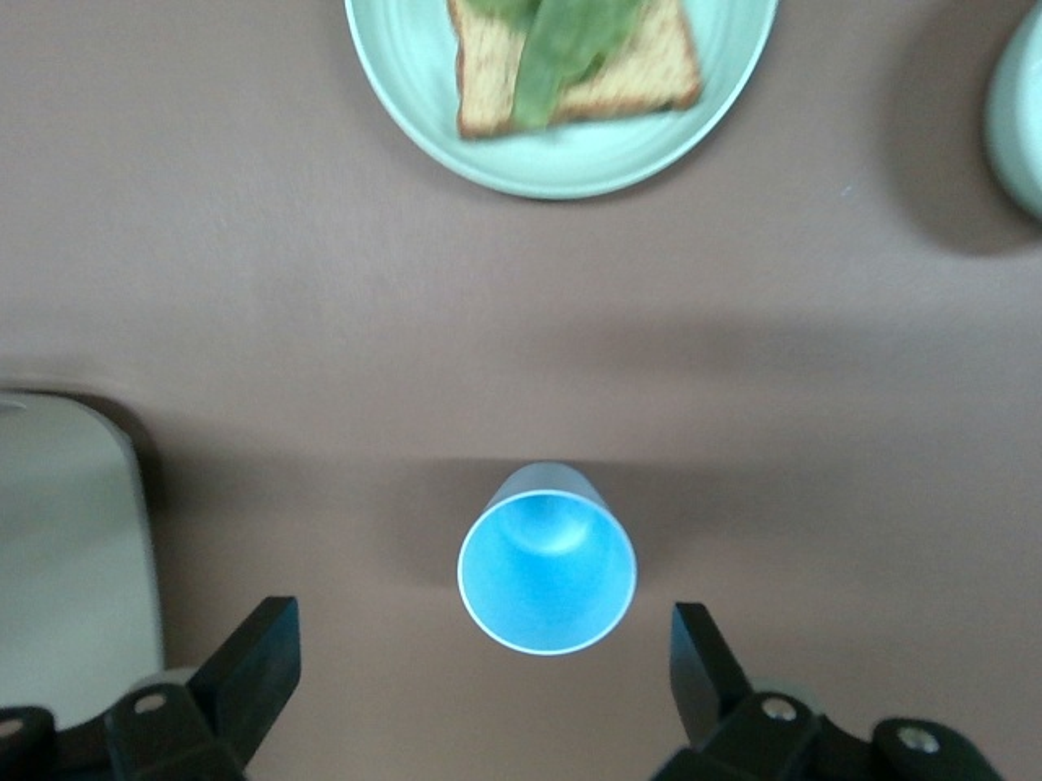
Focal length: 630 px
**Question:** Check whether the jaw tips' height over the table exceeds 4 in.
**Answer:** Yes.

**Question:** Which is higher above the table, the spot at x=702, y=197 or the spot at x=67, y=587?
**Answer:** The spot at x=67, y=587.

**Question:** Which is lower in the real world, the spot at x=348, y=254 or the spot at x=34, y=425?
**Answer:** The spot at x=348, y=254.

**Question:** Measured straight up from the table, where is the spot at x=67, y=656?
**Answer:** 3.3 in.

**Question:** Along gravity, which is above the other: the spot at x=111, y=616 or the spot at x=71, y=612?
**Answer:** The spot at x=71, y=612.

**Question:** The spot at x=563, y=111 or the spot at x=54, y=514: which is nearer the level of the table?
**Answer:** The spot at x=563, y=111.

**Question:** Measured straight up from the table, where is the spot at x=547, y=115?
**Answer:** 1.1 in.

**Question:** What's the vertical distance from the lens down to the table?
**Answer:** 13.3 in.

